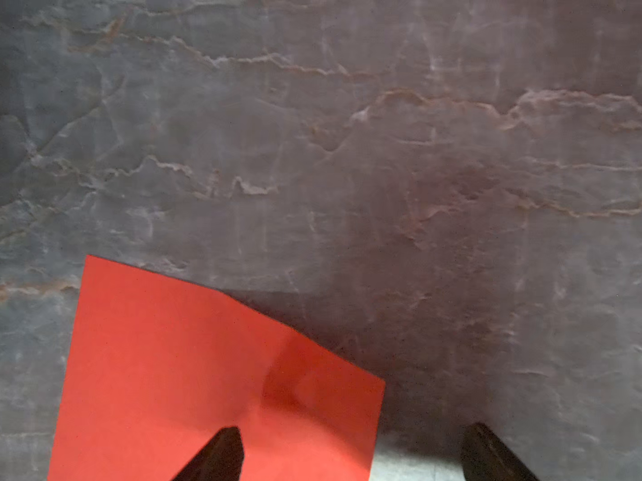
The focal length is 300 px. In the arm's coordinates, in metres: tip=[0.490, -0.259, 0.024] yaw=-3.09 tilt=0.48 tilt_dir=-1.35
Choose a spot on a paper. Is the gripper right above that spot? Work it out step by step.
Paper: pixel (182, 365)
Where the gripper would land: (355, 425)
Offset right in the picture ≈ -0.062 m
Offset up in the picture ≈ 0.018 m
Picture right, in the arm's axes = (cos(yaw), sin(yaw)) = (cos(-3.09), sin(-3.09)) = (-0.999, -0.052)
Picture up, in the arm's axes = (-sin(yaw), cos(yaw)) = (0.052, -0.999)
Move = offset right × picture right + offset up × picture up = -0.062 × (-0.999, -0.052) + 0.018 × (0.052, -0.999) = (0.063, -0.015) m
New position = tip + move = (0.490, -0.259) + (0.063, -0.015) = (0.553, -0.274) m
Length of the move = √(0.063² + (-0.015)²) = 0.065 m
Lined up (within 0.02 m)? 0.065 ≥ 0.02, so no
